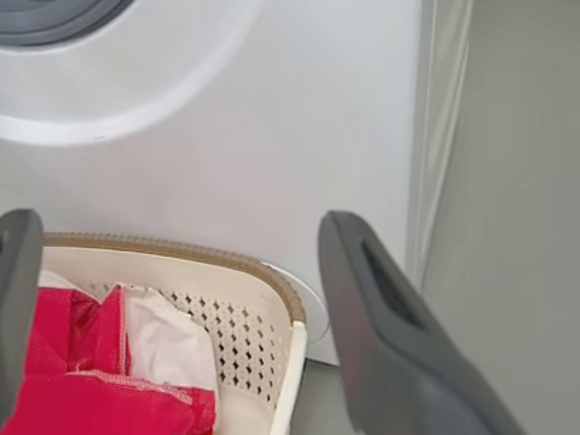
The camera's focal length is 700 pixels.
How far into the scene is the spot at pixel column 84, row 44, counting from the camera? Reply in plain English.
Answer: It's about 17.8 inches away.
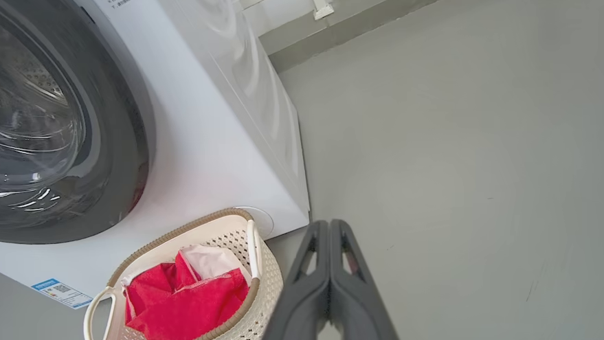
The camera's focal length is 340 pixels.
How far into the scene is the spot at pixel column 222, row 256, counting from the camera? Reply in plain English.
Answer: It's about 22.0 inches away.
